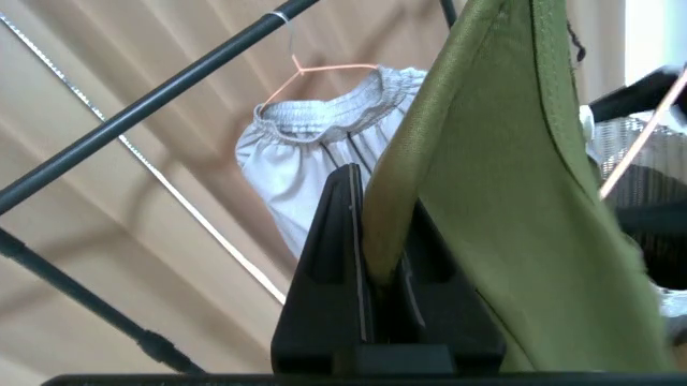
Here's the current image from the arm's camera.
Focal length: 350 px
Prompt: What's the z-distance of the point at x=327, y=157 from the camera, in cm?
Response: Maybe 60.0 cm.

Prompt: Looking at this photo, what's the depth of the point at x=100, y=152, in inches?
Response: Depth: 23.1 in.

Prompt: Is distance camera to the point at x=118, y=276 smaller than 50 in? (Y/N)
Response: Y.

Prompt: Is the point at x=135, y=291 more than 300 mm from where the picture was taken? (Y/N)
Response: Y.

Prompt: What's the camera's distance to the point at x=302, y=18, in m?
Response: Depth: 0.679 m.

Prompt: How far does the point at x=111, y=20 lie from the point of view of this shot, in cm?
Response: Roughly 54.9 cm.

